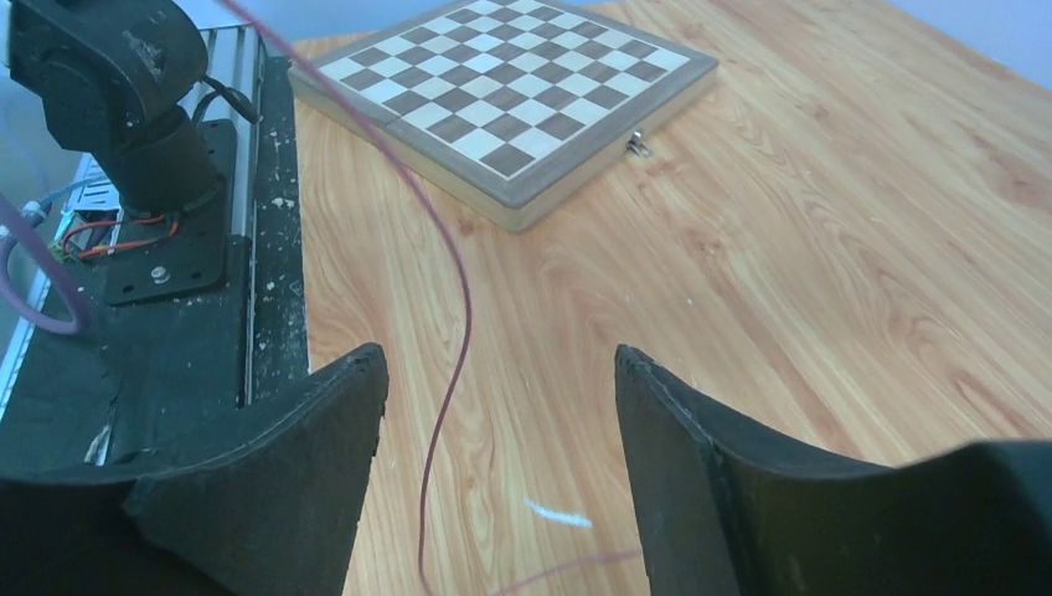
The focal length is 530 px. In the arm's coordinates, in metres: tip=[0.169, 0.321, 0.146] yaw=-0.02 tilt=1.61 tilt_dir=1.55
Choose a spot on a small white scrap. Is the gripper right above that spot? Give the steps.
Small white scrap: pixel (567, 518)
Spot straight below the gripper: (506, 528)
Error right in the picture ≈ 0.029 m
Error up in the picture ≈ 0.006 m
Picture right, in the arm's axes = (cos(yaw), sin(yaw)) = (cos(-0.02), sin(-0.02)) = (1.000, -0.020)
Picture up, in the arm's axes = (-sin(yaw), cos(yaw)) = (0.020, 1.000)
Move = error right × picture right + error up × picture up = 0.029 × (1.000, -0.020) + 0.006 × (0.020, 1.000) = (0.029, 0.005) m
Goal = tip + move = (0.169, 0.321) + (0.029, 0.005) = (0.198, 0.326) m
Distance to move = √(0.029² + 0.005²) = 0.029 m
Lined up (within 0.02 m)? 0.029 ≥ 0.02, so no
